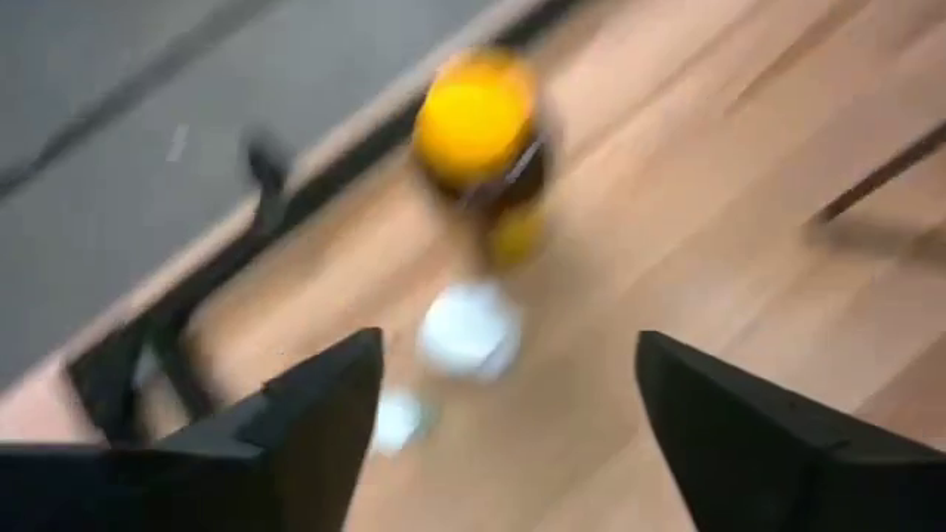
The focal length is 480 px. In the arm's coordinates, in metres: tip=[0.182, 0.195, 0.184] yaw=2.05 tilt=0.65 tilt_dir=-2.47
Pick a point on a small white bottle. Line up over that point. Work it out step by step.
Small white bottle: at (469, 328)
Where the gripper would land: (539, 391)
Gap right in the picture ≈ -0.031 m
Gap up in the picture ≈ 0.026 m
Picture right, in the arm's axes = (cos(yaw), sin(yaw)) = (cos(2.05), sin(2.05)) = (-0.461, 0.887)
Picture up, in the arm's axes = (-sin(yaw), cos(yaw)) = (-0.887, -0.461)
Move = gap right × picture right + gap up × picture up = -0.031 × (-0.461, 0.887) + 0.026 × (-0.887, -0.461) = (-0.009, -0.039) m
Target = tip + move = (0.182, 0.195) + (-0.009, -0.039) = (0.173, 0.156) m
Length of the move = √((-0.009)² + (-0.039)²) = 0.040 m
Lined up already (within 0.02 m)? 0.040 ≥ 0.02, so no
